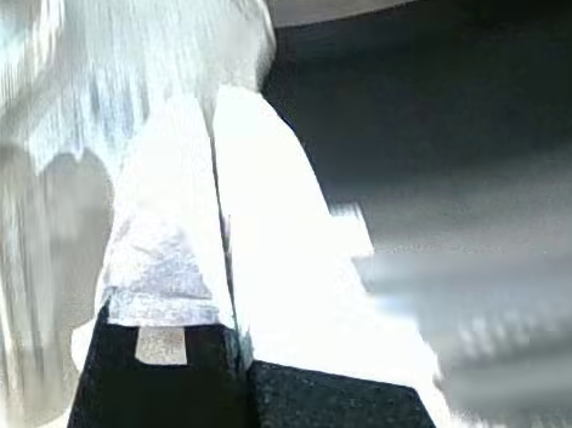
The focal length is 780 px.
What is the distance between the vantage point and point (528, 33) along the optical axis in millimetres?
326

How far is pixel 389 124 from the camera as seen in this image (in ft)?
1.14

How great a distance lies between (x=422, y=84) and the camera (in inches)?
13.64

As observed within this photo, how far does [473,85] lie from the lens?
1.101 feet

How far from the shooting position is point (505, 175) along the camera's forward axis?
1.096 feet

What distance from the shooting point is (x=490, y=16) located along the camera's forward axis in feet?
1.11

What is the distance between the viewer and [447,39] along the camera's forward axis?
34.6cm

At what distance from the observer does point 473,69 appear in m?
0.34

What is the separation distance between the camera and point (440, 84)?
0.34 m
